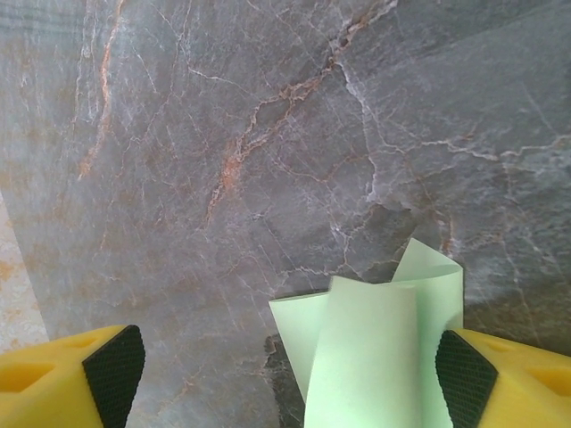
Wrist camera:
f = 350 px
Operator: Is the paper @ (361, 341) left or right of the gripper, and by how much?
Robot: right: 1.9 centimeters
